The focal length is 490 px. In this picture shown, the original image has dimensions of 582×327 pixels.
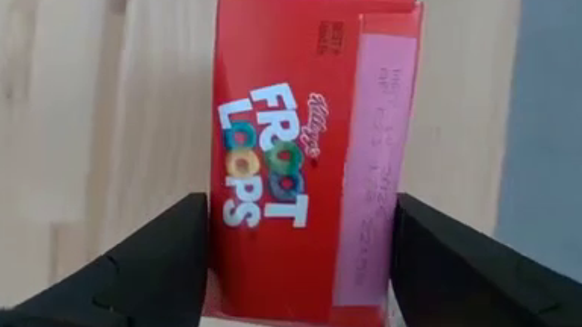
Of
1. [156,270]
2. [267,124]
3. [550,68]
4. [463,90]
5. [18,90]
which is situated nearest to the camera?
[156,270]

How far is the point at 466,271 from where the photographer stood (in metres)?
0.074

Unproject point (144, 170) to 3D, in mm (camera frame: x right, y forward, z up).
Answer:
(-62, 204, -3)

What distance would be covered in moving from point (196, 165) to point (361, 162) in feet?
0.433

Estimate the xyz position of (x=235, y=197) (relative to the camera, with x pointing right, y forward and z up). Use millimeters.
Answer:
(-11, 92, -6)

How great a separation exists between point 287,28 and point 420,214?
43mm

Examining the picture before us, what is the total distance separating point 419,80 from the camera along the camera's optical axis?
244 millimetres

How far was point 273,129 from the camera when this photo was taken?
9.0 centimetres

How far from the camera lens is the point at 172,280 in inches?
2.93

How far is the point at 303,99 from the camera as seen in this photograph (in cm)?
8.8

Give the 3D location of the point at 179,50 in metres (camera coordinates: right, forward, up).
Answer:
(-0.048, 0.204, 0.049)

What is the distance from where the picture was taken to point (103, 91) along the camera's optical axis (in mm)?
335

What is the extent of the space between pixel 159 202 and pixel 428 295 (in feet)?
0.475

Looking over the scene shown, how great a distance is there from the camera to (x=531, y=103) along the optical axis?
1504 millimetres

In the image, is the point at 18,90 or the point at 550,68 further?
the point at 550,68

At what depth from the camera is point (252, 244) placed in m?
0.094

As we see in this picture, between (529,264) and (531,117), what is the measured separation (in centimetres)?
159.4

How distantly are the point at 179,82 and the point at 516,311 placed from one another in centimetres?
17.0

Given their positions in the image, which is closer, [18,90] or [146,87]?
[146,87]

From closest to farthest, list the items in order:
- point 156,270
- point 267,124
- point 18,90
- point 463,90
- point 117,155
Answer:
point 156,270, point 267,124, point 117,155, point 463,90, point 18,90

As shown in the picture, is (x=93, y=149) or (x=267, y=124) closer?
(x=267, y=124)

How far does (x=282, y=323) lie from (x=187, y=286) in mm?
23

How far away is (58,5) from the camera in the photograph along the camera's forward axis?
31.8 cm
